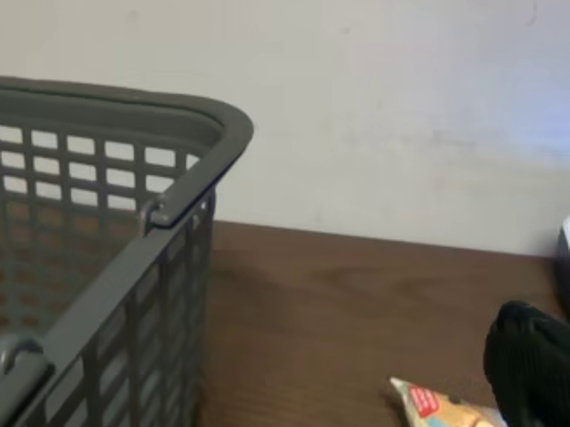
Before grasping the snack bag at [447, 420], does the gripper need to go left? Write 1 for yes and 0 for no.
0
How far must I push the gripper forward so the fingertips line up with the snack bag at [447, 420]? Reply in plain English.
About 7.8 inches.
